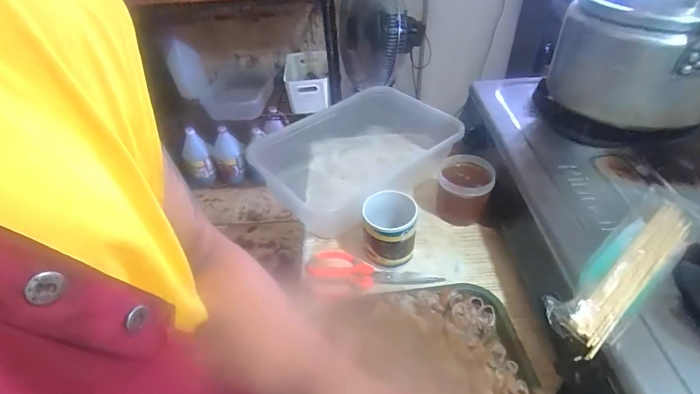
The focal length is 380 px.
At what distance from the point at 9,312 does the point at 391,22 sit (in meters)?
1.556

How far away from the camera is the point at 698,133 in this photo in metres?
0.538

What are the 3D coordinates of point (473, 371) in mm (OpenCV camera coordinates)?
(146, 206, 444)

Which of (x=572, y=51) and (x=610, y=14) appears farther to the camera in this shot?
(x=572, y=51)

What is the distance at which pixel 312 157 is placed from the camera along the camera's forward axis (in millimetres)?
798

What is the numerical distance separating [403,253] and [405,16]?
1.272 m

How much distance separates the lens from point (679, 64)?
47.6cm

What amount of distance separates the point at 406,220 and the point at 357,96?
416 mm

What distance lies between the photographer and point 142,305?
7.25 inches

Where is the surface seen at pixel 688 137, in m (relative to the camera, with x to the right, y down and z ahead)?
(0.487, -0.085, 0.539)

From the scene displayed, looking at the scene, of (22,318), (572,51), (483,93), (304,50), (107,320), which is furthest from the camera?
(304,50)

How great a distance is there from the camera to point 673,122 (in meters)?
0.540

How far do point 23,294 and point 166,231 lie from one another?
0.093 m

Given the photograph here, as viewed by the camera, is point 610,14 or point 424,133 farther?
point 424,133

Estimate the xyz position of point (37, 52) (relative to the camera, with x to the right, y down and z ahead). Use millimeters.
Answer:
(-136, -63, 163)

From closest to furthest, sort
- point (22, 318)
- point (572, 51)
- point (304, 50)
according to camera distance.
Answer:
1. point (22, 318)
2. point (572, 51)
3. point (304, 50)

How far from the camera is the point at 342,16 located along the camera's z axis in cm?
158.0

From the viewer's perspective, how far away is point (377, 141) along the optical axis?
2.798 feet

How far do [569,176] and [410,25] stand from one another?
4.155 ft

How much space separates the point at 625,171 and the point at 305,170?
555 millimetres

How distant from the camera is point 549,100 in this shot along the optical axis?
68.5 cm

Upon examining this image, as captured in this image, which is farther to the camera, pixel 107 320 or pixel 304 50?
pixel 304 50

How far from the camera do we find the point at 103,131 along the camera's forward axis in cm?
18.6
